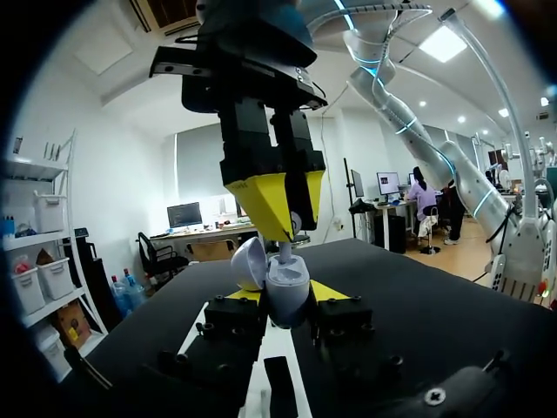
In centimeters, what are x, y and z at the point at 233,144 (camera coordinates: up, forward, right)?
(3.1, 7.6, -2.4)

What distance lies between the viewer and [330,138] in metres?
2.924

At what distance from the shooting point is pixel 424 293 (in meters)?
0.226

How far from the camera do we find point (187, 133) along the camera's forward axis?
2.696m

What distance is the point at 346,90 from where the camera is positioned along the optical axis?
2196 mm

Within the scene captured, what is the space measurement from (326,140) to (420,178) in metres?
1.681

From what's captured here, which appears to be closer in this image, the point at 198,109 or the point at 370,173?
the point at 198,109

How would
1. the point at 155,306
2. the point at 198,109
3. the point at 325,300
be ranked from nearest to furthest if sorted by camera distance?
1. the point at 325,300
2. the point at 198,109
3. the point at 155,306

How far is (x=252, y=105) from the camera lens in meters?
0.081

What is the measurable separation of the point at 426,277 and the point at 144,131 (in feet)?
11.308

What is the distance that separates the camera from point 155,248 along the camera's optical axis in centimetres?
228.4

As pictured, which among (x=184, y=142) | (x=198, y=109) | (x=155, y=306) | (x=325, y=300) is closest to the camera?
(x=325, y=300)

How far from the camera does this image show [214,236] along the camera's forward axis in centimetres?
223.5

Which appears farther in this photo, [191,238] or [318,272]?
[191,238]

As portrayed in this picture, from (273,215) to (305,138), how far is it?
62 millimetres

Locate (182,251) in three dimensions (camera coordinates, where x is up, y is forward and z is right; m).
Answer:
(-0.604, 2.490, -1.636)

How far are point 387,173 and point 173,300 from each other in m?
3.098

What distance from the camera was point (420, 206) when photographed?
6.388ft

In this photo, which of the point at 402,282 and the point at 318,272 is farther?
the point at 318,272

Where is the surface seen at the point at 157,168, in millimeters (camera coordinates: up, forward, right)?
(757, 2519, -2218)

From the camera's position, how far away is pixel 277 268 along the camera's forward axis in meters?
0.102

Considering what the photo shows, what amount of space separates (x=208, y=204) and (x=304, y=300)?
2.966 meters

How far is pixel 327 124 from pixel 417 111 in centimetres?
200.9
